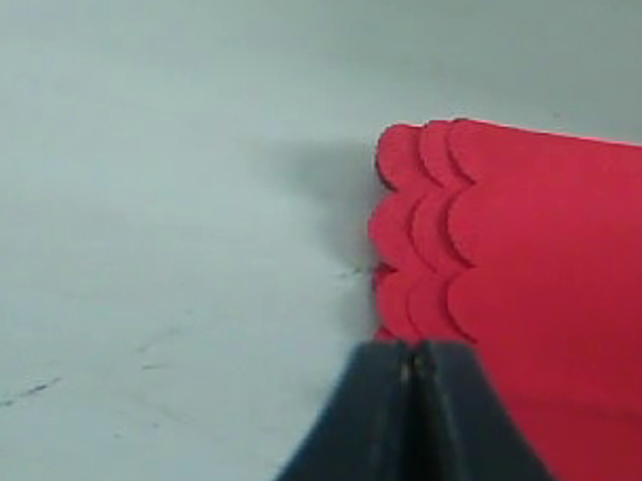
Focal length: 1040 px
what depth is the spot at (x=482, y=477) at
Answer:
approximately 3.4 in
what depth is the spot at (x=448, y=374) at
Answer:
approximately 4.2 in
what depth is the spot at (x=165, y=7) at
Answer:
approximately 19.9 in
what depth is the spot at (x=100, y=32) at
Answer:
approximately 19.1 in
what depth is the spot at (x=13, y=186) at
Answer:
approximately 15.7 in
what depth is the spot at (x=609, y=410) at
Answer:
approximately 13.2 in
